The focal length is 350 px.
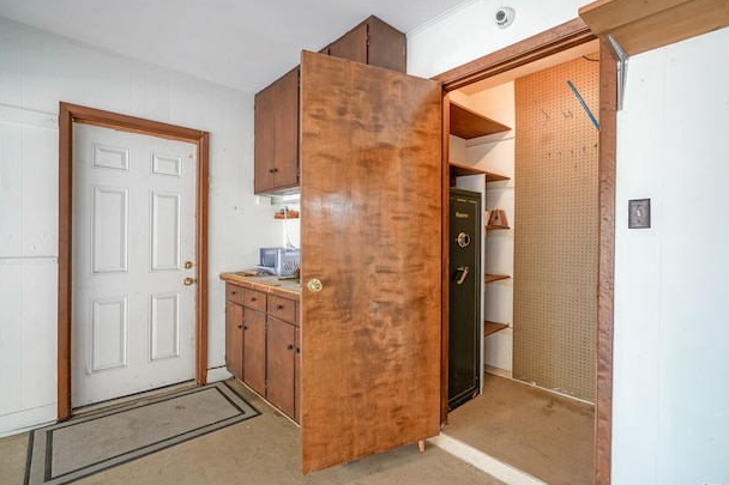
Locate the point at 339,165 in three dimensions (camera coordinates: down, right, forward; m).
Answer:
(-0.38, -0.12, 1.73)

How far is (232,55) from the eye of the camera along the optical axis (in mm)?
2500

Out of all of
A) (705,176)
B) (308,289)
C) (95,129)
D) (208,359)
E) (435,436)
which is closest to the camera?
(705,176)

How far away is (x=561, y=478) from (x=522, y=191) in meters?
1.98

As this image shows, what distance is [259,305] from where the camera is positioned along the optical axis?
251 centimetres

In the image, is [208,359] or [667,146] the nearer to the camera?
[667,146]

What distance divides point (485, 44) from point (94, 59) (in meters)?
2.59

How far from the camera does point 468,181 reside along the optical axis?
8.68ft

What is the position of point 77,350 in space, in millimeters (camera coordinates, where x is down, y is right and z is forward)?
(751, -1995, 2434)

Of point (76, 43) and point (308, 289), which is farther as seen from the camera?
point (76, 43)

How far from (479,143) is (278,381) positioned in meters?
2.55

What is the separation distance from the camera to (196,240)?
2.93 meters

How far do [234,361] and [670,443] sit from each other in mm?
2751

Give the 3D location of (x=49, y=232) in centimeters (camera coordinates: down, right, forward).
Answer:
(-6, -204, 228)

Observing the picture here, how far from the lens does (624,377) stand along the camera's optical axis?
53.5 inches

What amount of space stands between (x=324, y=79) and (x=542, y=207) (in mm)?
1966

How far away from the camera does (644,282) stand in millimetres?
1309

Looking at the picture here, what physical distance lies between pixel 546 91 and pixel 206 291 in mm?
3178

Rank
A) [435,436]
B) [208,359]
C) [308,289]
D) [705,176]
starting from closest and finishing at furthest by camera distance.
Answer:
[705,176] < [308,289] < [435,436] < [208,359]

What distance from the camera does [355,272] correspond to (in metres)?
1.77

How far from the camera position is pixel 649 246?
4.26 feet

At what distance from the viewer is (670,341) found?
49.4 inches

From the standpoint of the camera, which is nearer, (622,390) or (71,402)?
(622,390)
